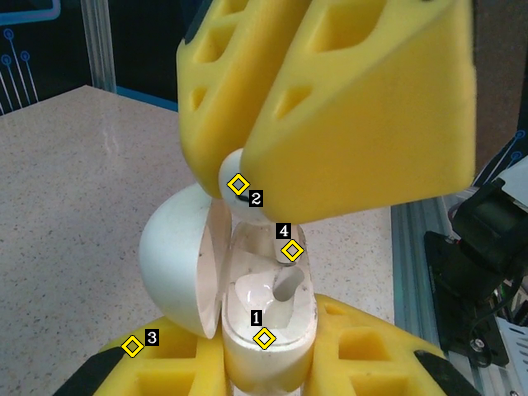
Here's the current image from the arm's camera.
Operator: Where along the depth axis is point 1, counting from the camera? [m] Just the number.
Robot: 0.06
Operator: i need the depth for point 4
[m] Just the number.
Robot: 0.07
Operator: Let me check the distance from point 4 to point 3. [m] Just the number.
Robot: 0.04
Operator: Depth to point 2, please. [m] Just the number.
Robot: 0.05
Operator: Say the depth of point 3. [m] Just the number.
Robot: 0.06
